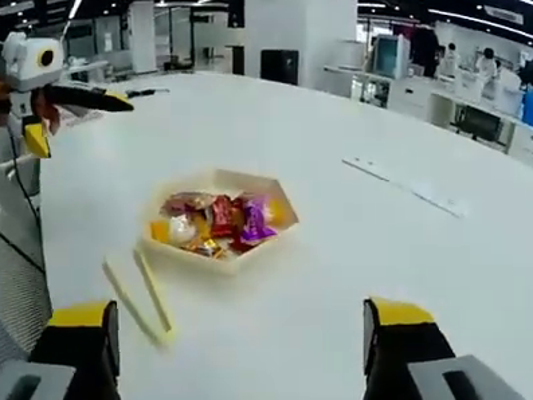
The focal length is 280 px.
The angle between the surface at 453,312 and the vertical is 90 deg.
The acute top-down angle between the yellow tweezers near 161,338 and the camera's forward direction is 45 deg.
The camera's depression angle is 33 deg.
